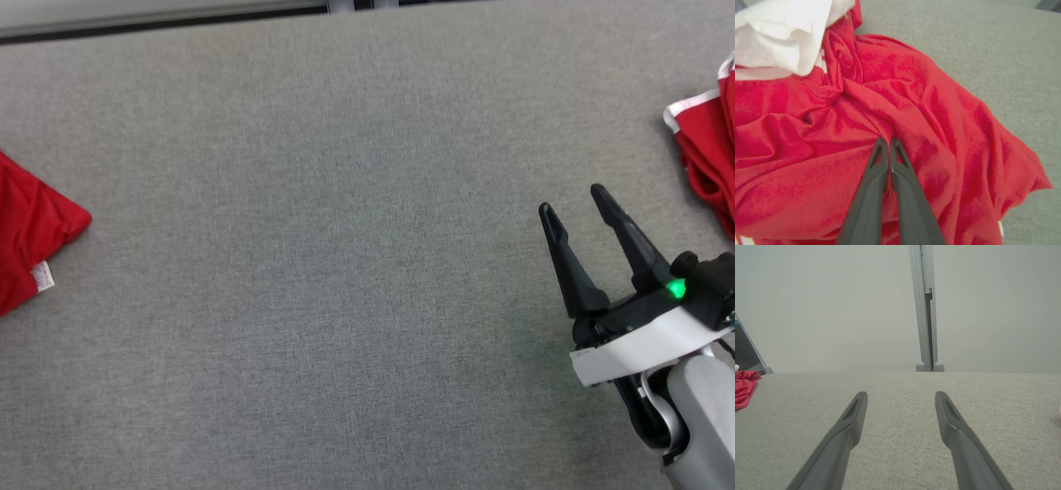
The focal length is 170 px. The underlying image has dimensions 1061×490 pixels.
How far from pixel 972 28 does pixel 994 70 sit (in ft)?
0.20

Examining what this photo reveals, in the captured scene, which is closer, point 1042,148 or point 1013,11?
point 1042,148

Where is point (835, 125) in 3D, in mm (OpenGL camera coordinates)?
(-43, -2, -112)

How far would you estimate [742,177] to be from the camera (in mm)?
96

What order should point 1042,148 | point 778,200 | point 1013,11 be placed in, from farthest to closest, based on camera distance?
point 1013,11 → point 1042,148 → point 778,200

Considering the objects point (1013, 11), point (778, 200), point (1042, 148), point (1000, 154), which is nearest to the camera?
point (778, 200)

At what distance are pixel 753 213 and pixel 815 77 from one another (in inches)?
3.73

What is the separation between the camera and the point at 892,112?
0.11 meters

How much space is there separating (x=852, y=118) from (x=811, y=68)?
0.146 feet

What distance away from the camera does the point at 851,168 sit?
0.10 m

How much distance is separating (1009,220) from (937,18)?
0.21 meters

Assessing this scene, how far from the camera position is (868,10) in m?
0.19

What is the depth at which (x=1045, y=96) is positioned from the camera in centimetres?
15.8

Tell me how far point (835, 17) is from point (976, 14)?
16.6 centimetres

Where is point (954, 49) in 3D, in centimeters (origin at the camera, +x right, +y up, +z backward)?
(5.9, 7.6, -17.7)

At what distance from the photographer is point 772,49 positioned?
10.6 cm

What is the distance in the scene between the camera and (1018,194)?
0.11 metres

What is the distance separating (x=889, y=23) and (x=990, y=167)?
17.1 cm

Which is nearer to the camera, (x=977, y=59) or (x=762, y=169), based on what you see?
(x=762, y=169)

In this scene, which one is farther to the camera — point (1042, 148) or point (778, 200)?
point (1042, 148)

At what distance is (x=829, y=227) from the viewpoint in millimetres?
93

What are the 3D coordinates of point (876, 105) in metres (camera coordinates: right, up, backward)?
(-0.015, 0.011, -0.112)

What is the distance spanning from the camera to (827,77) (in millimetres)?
119
